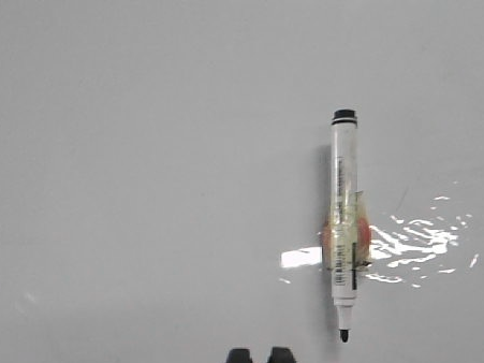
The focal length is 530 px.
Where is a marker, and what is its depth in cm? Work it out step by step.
Position in the image: (342, 129)
Endpoints: (342, 110), (344, 342)
Size in pixels = √((344 - 342)² + (342 - 110)²) = 232 px
Physical size ≈ 13.8 cm
Distance from the camera = focal length × physical size / size in pixels = 530 × 13.8 / 232 = 31.5 cm
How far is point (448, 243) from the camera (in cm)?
33.6
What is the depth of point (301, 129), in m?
0.34
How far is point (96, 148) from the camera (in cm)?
33.9
